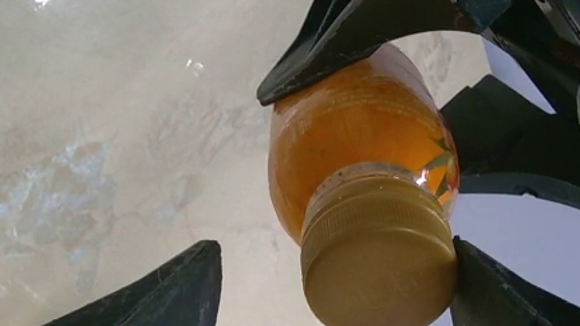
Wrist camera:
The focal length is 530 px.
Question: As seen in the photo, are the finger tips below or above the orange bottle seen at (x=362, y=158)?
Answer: below

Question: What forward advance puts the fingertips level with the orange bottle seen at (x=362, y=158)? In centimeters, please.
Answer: 2.1cm

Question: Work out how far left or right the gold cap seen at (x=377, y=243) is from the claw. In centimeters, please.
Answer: 1.1cm to the right

